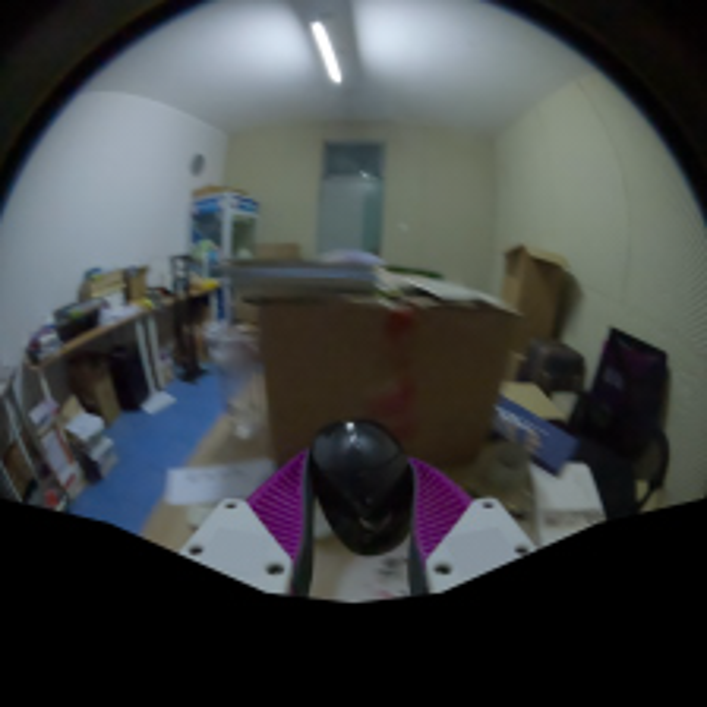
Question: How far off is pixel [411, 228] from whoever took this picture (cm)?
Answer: around 341.0 cm

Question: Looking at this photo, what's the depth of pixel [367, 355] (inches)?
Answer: around 15.7 in

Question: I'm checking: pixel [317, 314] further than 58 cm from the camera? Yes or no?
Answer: no

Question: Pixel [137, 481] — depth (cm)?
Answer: around 107.4 cm

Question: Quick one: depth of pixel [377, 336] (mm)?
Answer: around 389 mm

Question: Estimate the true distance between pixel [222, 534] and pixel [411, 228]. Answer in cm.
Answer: around 385.2 cm

